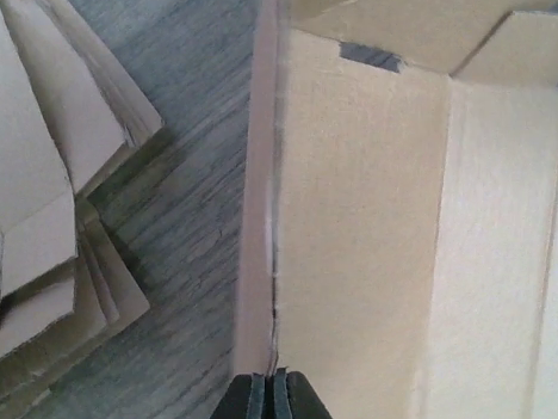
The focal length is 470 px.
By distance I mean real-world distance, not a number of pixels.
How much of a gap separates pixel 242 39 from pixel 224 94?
1.30 inches

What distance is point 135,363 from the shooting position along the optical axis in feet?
0.75

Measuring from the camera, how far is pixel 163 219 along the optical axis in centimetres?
24.3

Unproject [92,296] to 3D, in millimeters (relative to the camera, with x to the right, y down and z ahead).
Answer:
(-84, 39, 206)

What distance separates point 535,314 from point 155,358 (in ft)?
0.59

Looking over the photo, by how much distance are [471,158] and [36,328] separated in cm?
19.9

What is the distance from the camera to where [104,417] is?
0.738 feet

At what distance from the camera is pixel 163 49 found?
26.3 centimetres

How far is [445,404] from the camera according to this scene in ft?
0.66

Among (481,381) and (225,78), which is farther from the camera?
(225,78)

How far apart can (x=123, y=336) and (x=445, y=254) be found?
160 mm

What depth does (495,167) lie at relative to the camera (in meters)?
0.21

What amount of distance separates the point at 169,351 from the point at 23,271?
0.08 m

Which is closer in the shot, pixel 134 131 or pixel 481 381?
pixel 481 381

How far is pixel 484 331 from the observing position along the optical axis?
20.3 centimetres

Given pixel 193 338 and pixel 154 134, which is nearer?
pixel 193 338

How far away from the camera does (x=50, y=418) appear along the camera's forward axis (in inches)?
8.94

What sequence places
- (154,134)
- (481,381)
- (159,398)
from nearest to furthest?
(481,381) < (159,398) < (154,134)

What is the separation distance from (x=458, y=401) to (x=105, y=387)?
16.8cm

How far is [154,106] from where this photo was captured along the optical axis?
256 mm

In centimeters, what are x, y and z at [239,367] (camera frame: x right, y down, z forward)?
(-1.9, 7.7, 22.4)

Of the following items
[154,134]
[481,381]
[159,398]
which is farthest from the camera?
[154,134]

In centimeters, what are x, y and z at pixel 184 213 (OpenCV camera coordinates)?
(-4.9, 0.2, 24.2)
